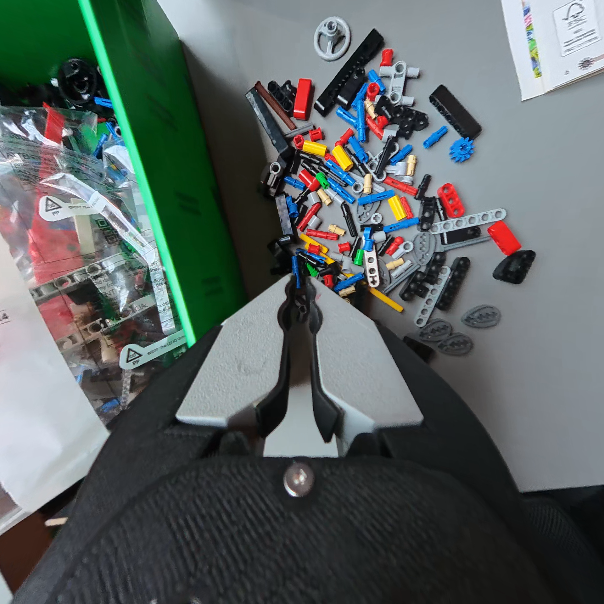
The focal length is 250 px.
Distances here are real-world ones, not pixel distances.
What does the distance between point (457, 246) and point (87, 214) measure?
237 millimetres

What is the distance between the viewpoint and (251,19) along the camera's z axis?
6.81 inches

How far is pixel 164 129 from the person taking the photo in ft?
0.42

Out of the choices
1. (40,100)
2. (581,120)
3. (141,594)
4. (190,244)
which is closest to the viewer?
(141,594)

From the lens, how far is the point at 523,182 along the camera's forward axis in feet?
0.55

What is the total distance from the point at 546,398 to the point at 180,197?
0.919 feet

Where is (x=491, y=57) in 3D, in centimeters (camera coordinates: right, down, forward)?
(11.7, -15.1, 15.7)

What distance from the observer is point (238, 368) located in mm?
78

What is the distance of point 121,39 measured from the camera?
4.30 inches

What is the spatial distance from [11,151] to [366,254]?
238 millimetres

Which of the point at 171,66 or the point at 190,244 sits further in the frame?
the point at 171,66

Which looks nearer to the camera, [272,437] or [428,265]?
[428,265]

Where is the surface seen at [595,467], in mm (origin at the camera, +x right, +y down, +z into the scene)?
(222, 125, 191)

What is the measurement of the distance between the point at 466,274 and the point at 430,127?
102 mm

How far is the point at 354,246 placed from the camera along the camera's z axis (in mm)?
184

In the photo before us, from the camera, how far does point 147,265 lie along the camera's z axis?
160mm

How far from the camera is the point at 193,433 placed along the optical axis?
6.1cm
